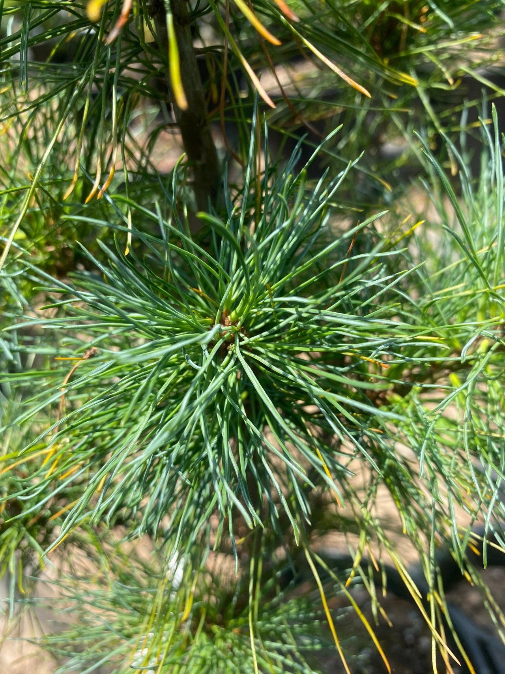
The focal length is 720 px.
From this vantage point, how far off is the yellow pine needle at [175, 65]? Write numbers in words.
twenty-six centimetres
